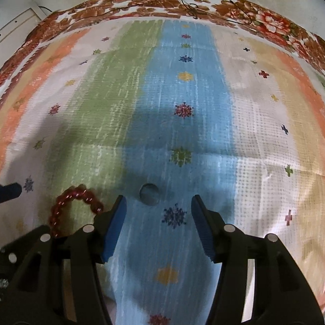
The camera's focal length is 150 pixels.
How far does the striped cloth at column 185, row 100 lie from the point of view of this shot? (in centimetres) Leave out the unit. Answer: 17.6
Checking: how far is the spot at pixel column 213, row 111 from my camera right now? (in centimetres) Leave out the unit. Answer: 17.0
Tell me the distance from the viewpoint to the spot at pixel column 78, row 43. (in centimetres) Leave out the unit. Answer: 26.3
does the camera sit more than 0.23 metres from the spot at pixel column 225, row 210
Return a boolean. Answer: False
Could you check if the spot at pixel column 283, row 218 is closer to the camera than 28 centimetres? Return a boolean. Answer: True
